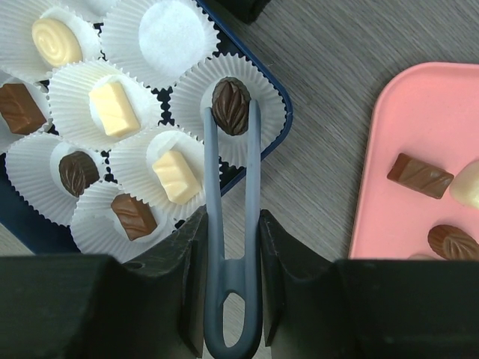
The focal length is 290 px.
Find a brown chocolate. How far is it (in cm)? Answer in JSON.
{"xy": [133, 213], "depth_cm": 21.9}
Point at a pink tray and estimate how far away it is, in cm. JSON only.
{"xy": [426, 110], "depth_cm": 19.7}
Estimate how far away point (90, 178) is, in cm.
22.3
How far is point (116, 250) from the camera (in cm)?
22.9
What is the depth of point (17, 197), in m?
0.202
